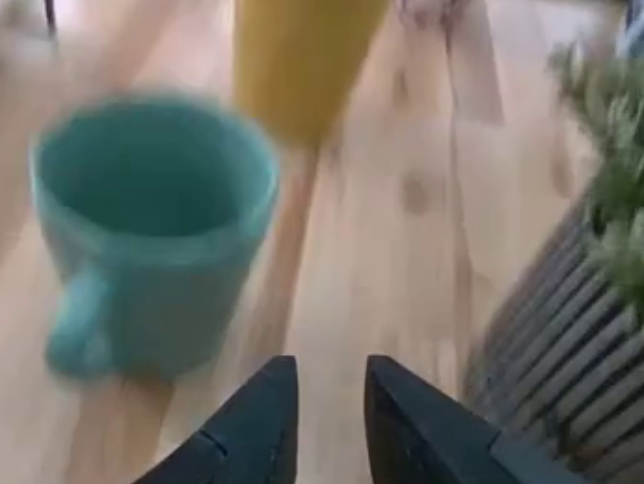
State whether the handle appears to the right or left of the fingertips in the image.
left
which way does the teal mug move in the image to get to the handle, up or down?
down
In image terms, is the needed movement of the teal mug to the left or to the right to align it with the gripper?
right
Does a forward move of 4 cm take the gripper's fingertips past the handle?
no
